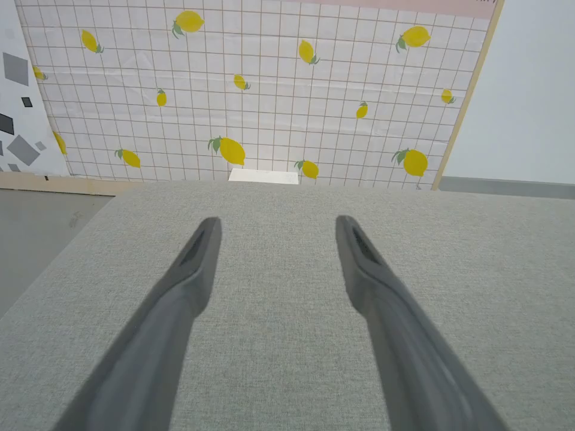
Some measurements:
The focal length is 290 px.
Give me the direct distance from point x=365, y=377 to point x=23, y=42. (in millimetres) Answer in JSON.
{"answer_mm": 1033}
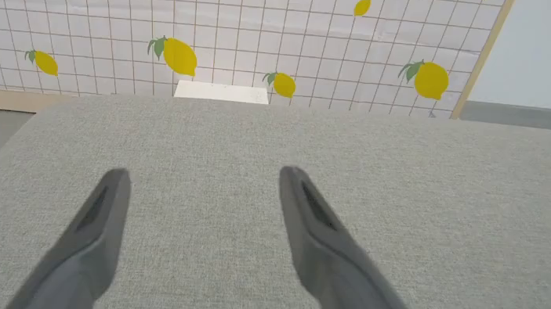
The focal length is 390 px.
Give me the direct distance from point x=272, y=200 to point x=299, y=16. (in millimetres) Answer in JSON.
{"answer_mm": 613}
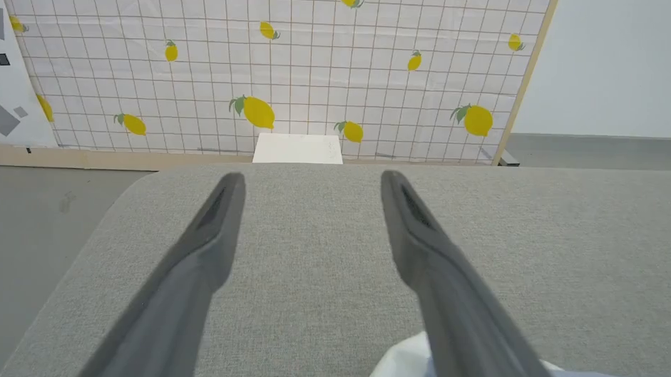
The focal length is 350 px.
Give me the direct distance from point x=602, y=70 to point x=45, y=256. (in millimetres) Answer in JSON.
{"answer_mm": 1482}
